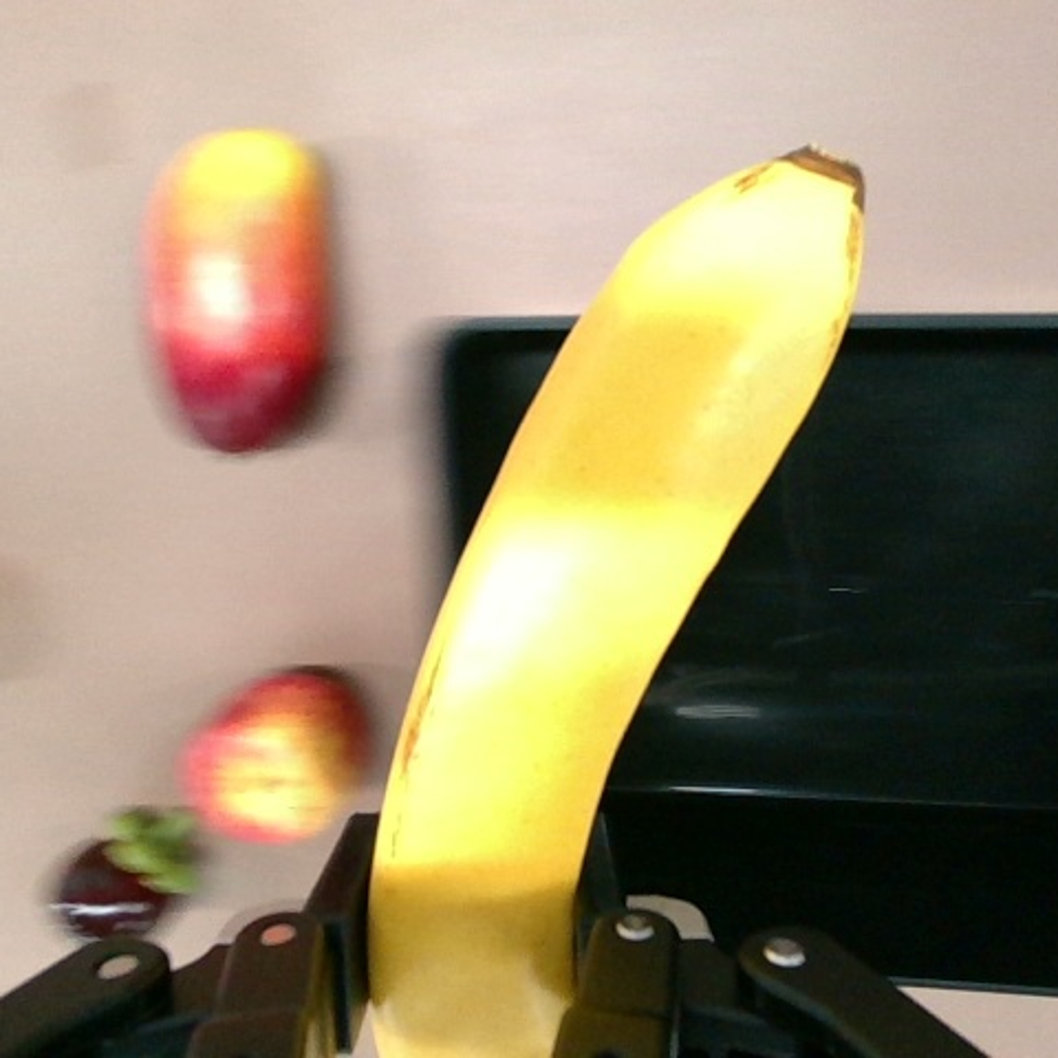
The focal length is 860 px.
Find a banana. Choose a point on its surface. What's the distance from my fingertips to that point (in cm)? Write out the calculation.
Where the fingertips would meet: pixel (480, 861), depth ≈ 16.4 cm
Banana: pixel (675, 395), depth ≈ 10.8 cm
Ahead = object depth − fingertip depth = 10.8 − 16.4 = -5.6 cm
Right of the fingertips ≈ 2.8 cm
Down from the fingertips ≈ -8.0 cm
Straight-line distance = √(ahead² + right² + down²) = √((-5.6)² + 2.8² + (-8.0)²) = 10.2 cm
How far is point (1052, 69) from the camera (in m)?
0.296
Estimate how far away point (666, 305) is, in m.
0.109
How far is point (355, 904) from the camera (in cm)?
13.0
